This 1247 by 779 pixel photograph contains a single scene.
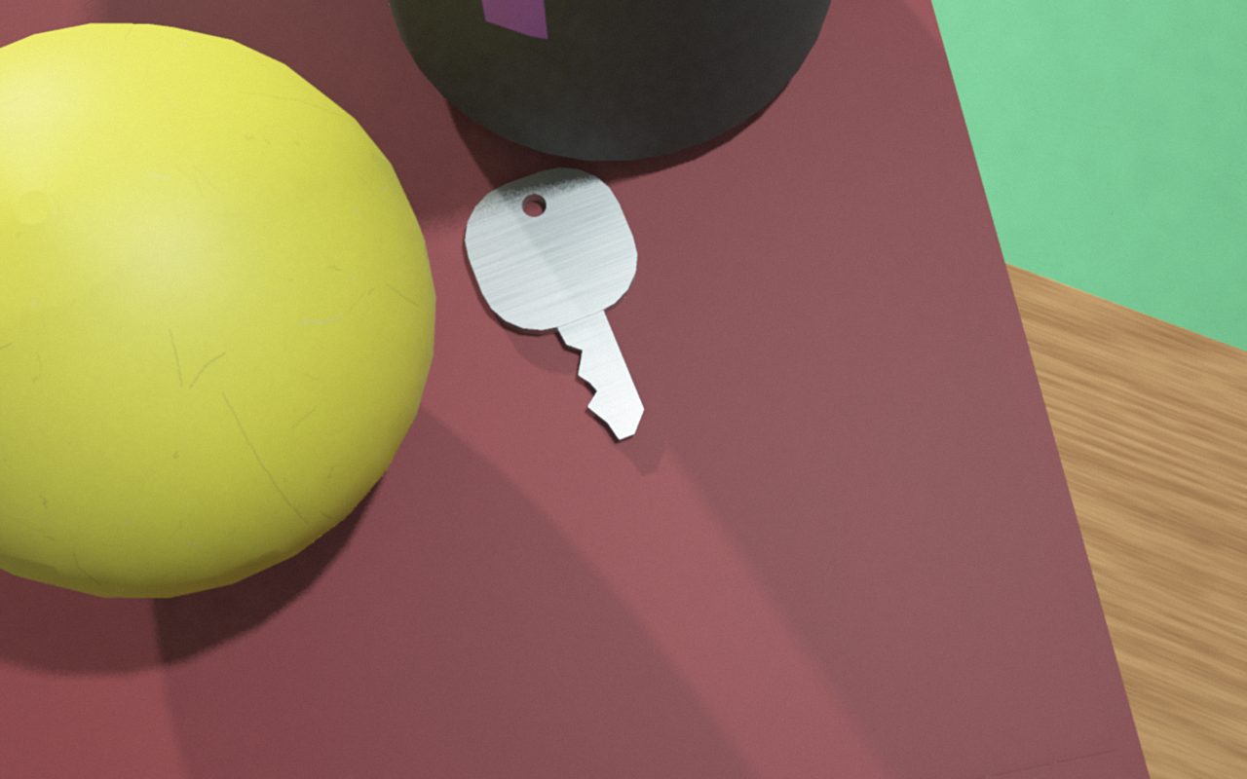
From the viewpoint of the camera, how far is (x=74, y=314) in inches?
5.51

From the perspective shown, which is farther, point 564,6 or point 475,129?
point 475,129

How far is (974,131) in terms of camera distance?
66.29 inches

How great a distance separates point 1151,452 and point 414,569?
0.688 meters

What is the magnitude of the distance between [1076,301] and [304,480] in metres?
0.738

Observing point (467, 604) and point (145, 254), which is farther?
point (467, 604)

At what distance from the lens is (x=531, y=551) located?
20.5 cm

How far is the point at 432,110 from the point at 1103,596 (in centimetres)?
65.6

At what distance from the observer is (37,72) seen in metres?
0.150

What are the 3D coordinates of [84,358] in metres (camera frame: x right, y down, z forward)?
(-0.056, -0.003, 0.141)

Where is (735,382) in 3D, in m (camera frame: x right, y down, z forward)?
(0.017, -0.001, 0.212)

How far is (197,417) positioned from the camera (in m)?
0.146

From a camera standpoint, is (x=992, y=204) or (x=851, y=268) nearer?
(x=851, y=268)

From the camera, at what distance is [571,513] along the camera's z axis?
0.207 m

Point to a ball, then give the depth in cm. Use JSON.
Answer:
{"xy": [192, 312], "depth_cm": 14.3}

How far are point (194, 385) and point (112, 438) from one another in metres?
0.010

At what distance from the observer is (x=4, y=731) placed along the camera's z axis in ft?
0.651

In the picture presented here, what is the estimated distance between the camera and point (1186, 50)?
1.712m
